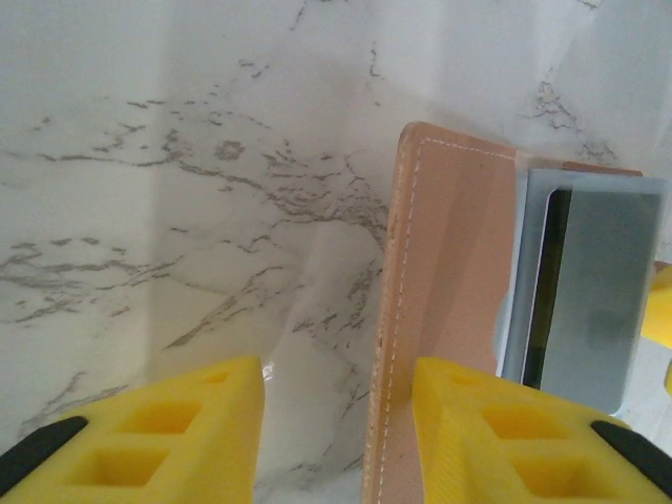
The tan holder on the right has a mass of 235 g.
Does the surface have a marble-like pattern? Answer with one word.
Yes
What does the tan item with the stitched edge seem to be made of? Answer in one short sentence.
It seems to be made of leather or imitation leather.
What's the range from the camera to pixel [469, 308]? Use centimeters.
10.6 cm.
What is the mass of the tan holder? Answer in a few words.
235 g
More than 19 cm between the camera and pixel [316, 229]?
No.
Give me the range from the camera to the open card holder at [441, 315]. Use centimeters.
9.9 cm.
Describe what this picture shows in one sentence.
Two yellow gripper fingers are positioned over a pale veined surface, next to a tan stitched holder with a card in a clear sleeve.
